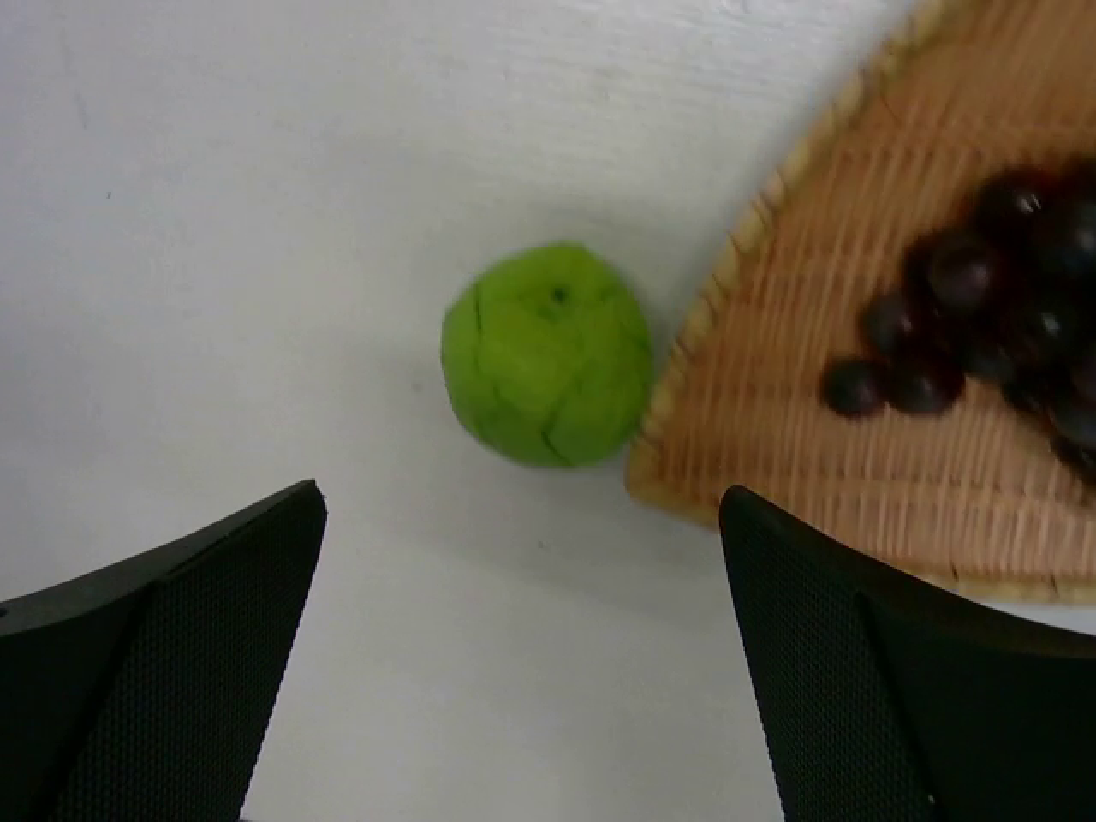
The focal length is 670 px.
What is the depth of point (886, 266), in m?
0.210
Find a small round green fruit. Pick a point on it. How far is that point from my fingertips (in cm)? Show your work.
Where the fingertips would meet: at (520, 496), depth ≈ 14.9 cm
Small round green fruit: at (548, 355), depth ≈ 18.3 cm
Ahead = object depth - fingertip depth = 18.3 - 14.9 = 3.4 cm
Right of the fingertips ≈ 0.6 cm
Down from the fingertips ≈ -3.5 cm
Total distance = √(ahead² + right² + down²) = √(3.4² + 0.6² + (-3.5)²) = 4.9 cm
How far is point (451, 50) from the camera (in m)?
0.220
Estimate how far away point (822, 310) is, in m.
0.216
